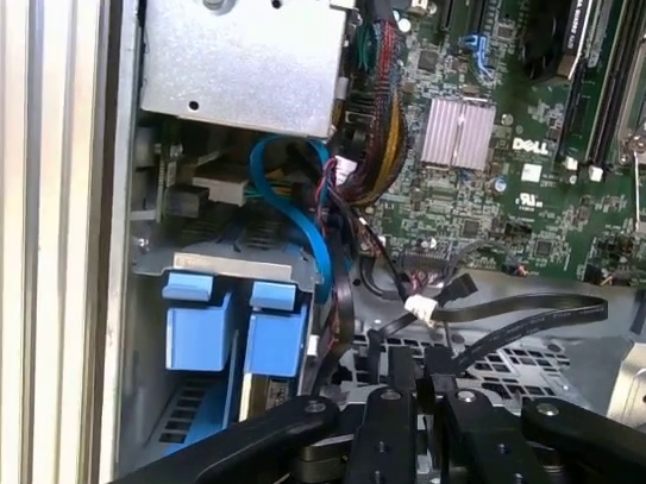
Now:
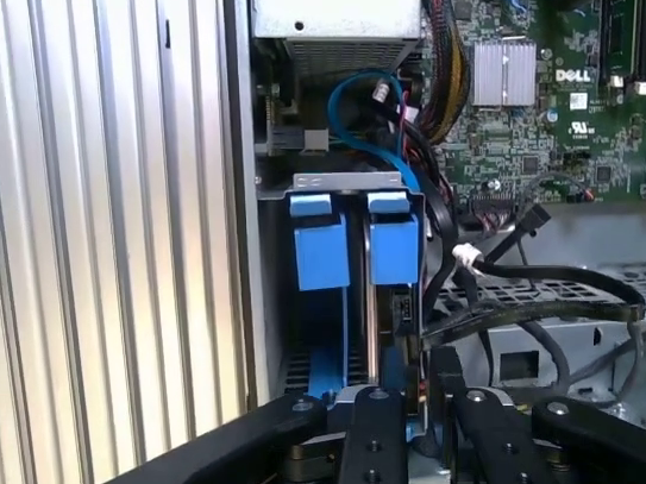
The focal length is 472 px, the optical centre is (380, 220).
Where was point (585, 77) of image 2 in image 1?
[543, 150]
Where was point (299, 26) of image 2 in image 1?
[193, 106]
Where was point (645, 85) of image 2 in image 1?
[599, 171]
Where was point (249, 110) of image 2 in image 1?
[124, 188]
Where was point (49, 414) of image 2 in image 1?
out of view
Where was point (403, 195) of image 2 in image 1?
[291, 290]
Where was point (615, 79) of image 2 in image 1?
[570, 160]
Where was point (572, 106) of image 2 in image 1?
[524, 177]
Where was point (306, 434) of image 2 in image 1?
on the gripper
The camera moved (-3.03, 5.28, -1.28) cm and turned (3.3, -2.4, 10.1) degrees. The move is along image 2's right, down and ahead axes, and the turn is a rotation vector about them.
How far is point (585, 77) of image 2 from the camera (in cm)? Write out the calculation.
In image 1: (543, 150)
Lens distortion: small
With the camera's turn undone = (543, 150) rotated by (-3.3, 2.4, -10.1) degrees = (551, 147)
Disparity in y = 147 − 77 = 70 px
Pixels from centre = 147 − 220 = -73 px
Depth = (focal length × move down − pixels from centre × move ahead) / disparity = (472 × 5.28 − (-73) × (-1.28)) / 70 = (2492.16 − 93.44) / 70 = 2398.72 / 70 = 34.3 cm
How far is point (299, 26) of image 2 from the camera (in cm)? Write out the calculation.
In image 1: (193, 106)
Lens distortion: small
With the camera's turn undone = (193, 106) rotated by (-3.3, 2.4, -10.1) degrees = (203, 168)
Disparity in y = 168 − 26 = 142 px
Pixels from centre = 168 − 220 = -52 px
Depth = (focal length × move down − pixels from centre × move ahead) / disparity = (472 × 5.28 − (-52) × (-1.28)) / 142 = (2492.16 − 66.56) / 142 = 2425.6 / 142 = 17.1 cm
